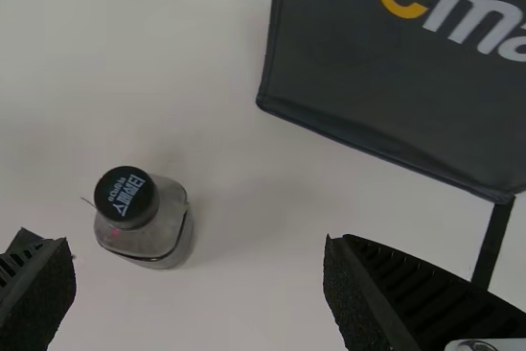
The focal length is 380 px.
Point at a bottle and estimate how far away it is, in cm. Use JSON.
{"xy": [143, 223], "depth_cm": 24.3}
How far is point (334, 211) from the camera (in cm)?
40.4
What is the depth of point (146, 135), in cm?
42.5
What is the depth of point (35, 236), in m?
0.398
